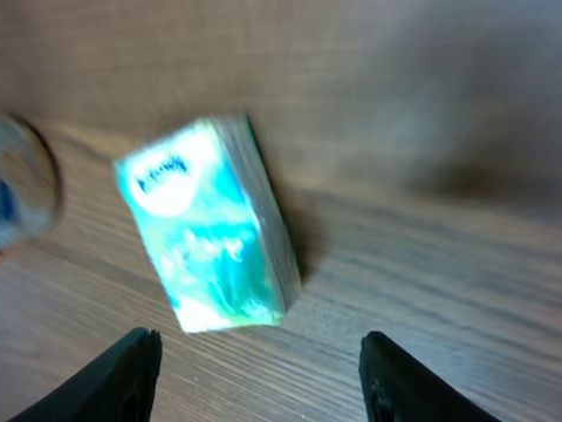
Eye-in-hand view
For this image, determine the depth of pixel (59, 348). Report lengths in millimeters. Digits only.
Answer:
248
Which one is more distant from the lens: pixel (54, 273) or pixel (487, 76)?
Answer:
pixel (54, 273)
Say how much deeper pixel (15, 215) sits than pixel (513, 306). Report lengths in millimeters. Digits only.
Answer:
52
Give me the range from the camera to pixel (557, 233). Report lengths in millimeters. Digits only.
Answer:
115
